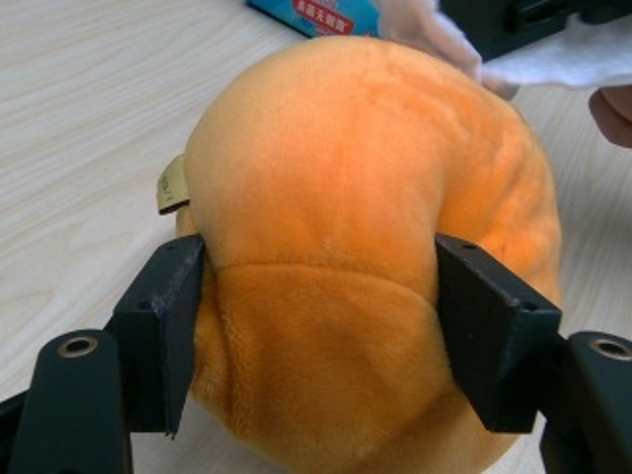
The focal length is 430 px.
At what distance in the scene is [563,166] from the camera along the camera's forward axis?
0.938ft

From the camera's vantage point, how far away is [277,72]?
0.309 ft

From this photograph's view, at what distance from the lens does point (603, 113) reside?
20.0 centimetres

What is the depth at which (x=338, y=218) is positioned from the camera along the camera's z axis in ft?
0.27

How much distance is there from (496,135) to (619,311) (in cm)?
15.9

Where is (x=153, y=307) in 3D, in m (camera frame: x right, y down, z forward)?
(-0.027, 0.011, 0.067)

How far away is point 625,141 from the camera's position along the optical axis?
0.649 ft

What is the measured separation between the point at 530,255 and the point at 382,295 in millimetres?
44

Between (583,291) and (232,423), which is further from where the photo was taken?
(583,291)

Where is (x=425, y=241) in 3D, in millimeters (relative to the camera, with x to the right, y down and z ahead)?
(21, 1, 88)

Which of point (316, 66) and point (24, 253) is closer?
point (316, 66)

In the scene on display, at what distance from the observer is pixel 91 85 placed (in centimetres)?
25.7

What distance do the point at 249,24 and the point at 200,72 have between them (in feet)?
0.29

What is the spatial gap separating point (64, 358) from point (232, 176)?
4.5 cm

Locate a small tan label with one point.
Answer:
(172, 184)

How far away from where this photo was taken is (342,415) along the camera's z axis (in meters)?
0.08

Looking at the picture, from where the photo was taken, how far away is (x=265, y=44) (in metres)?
0.33

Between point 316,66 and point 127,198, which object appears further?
point 127,198
